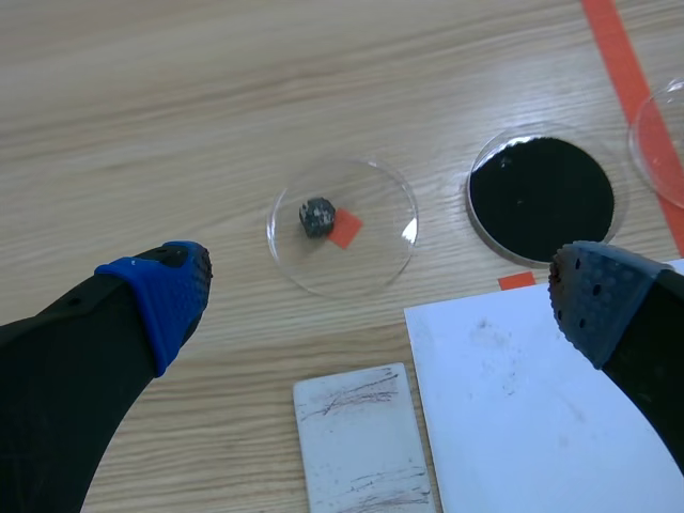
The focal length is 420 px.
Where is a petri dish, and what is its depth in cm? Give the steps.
Position in the image: (342, 228)
Edges: (266, 228), (417, 228)
Apparent span = 417 - 266 = 151 px
True span ≈ 9.4 cm
Distance = focal length * true span / apparent span = 420 * 9.4 / 151 = 26.1 cm
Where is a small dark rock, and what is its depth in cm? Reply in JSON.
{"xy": [317, 216], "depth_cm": 24.1}
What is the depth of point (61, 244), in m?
0.282
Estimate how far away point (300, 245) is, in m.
0.262
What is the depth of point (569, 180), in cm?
25.1
